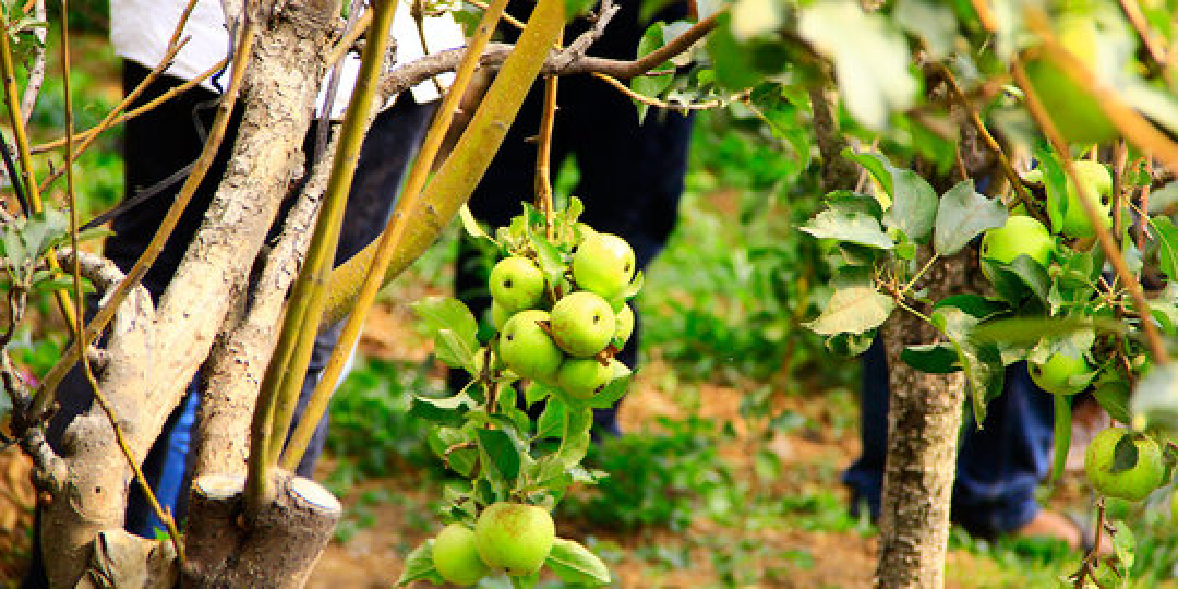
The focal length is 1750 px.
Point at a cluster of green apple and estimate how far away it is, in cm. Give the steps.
Pixel: (1046, 251)
Opposite edges: (1048, 391), (1074, 162)
Span in pixels = √((1074 - 1048)² + (391 - 162)²) = 230 px
Actual span ≈ 17.5 cm
Distance from the camera = focal length × actual span / span in pixels = 1750 × 17.5 / 230 = 133.2 cm
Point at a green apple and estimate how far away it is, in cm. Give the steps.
Pixel: (1067, 88)
Opposite edges: (1061, 18), (1080, 142)
Span in pixels = √((1080 - 1061)² + (142 - 18)²) = 125 px
Actual span ≈ 6.3 cm
Distance from the camera = focal length × actual span / span in pixels = 1750 × 6.3 / 125 = 88.2 cm
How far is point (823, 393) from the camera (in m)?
4.32
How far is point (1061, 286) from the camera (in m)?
1.27
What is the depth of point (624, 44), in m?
2.73
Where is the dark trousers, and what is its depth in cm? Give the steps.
Pixel: (980, 454)
Opposite edges: (860, 430), (1048, 465)
Span in pixels = √((1048 - 860)² + (465 - 430)²) = 191 px
Actual span ≈ 37.1 cm
Distance from the camera = focal length × actual span / span in pixels = 1750 × 37.1 / 191 = 339.9 cm
